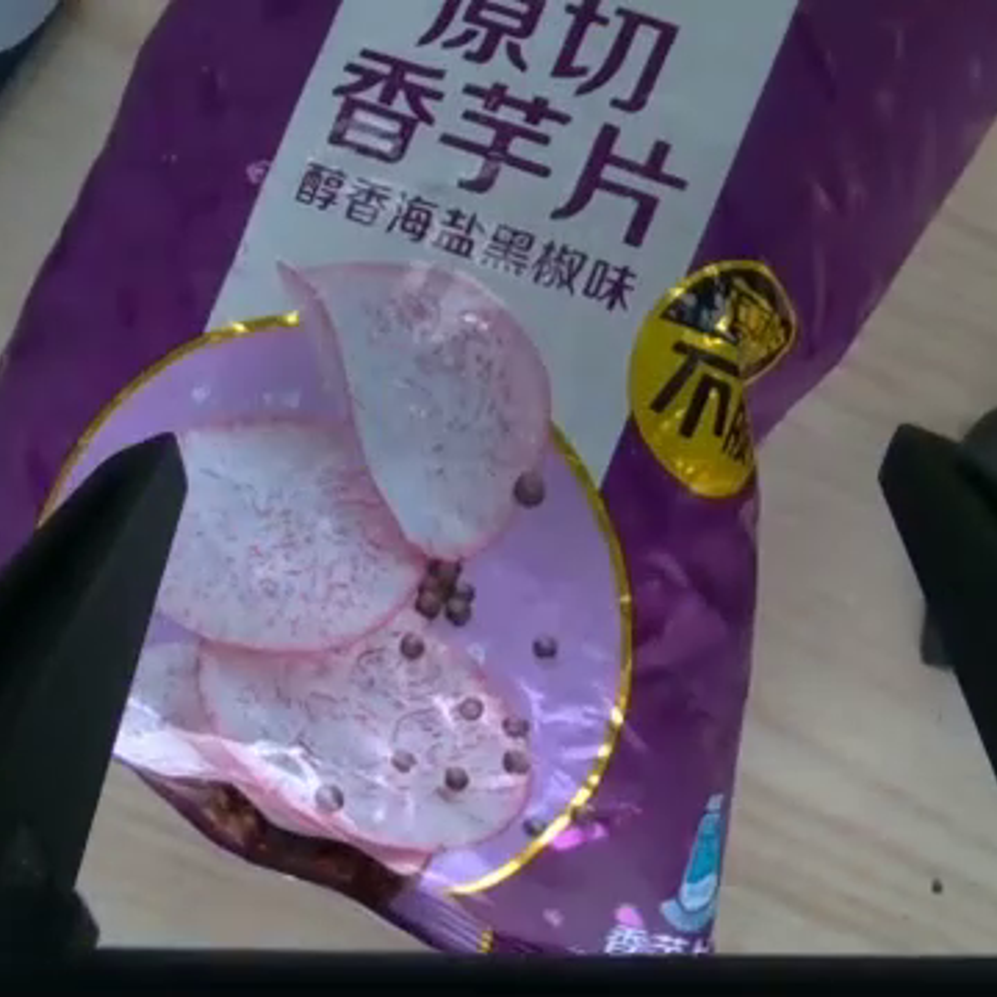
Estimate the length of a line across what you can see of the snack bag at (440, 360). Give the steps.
Actual span ~ 12.1 cm
Edges: (69, 222), (755, 477)
Apparent span = sqrt((755 - 69)**2 + (477 - 222)**2) = 732 px
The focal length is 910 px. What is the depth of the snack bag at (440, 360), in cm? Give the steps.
Distance = focal length * actual span / apparent span = 910 * 12.1 / 732 = 15.0 cm
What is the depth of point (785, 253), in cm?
14.5
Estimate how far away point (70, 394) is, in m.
0.146
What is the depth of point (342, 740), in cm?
14.2
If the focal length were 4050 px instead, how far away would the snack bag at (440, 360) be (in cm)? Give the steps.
Distance = focal length * actual span / apparent span = 4050 * 12.1 / 732 = 66.9 cm
